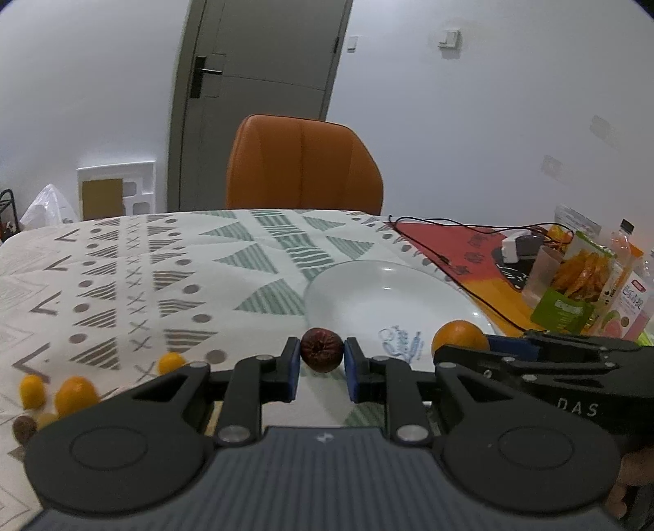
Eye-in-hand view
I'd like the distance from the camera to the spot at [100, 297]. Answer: 251 mm, roughly.
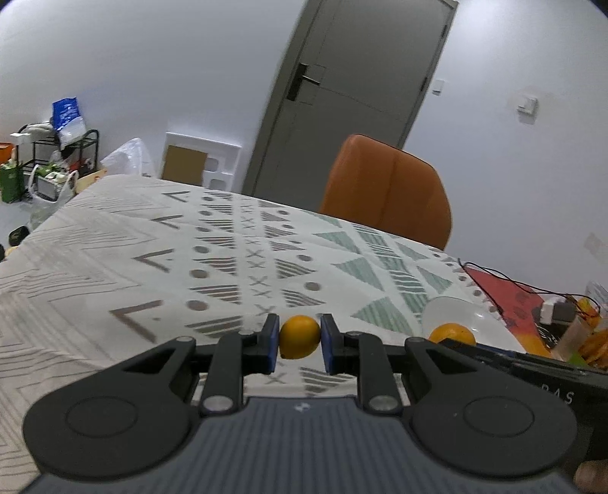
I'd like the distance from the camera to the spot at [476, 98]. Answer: 1052 mm, roughly.
